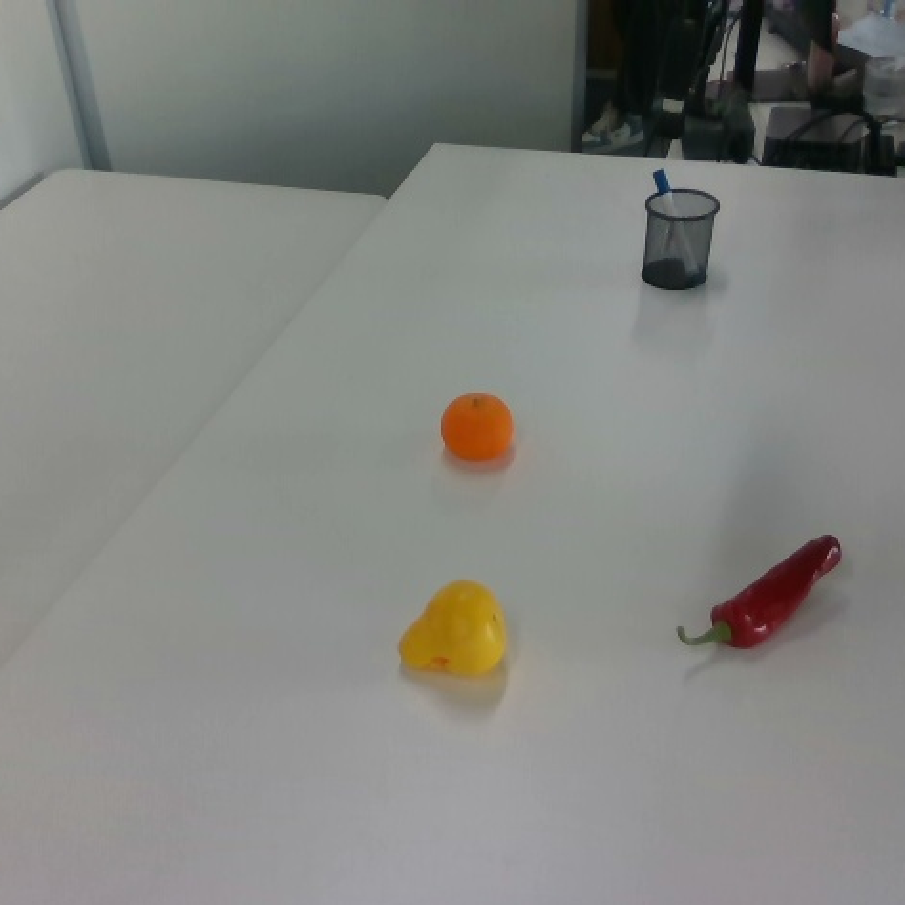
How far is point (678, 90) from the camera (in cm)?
97.1
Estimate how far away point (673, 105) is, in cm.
100.2
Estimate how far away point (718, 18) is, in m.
1.004
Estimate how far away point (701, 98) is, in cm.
108.2
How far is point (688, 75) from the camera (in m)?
0.962
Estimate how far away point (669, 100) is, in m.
0.996
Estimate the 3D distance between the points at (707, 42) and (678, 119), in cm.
6.5
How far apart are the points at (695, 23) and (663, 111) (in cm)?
8.0
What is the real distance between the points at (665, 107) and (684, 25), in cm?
7.3
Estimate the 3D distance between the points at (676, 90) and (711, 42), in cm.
5.5
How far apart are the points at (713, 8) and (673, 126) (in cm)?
9.9
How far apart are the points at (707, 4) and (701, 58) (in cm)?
4.3
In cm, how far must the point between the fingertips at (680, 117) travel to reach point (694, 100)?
4.3
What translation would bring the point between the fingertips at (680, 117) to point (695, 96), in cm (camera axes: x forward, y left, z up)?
2.6, -2.1, 2.7
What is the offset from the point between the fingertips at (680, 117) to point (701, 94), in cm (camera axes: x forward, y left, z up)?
2.3, -2.6, 2.8
